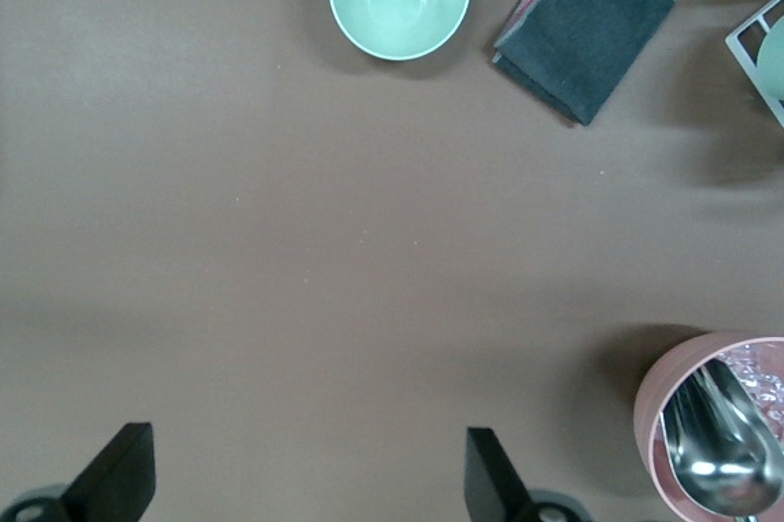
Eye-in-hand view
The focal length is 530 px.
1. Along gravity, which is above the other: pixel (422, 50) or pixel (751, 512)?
pixel (751, 512)
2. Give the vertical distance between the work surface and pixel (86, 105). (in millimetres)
0
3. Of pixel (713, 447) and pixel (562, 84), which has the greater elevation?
pixel (713, 447)
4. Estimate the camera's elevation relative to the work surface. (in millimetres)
532
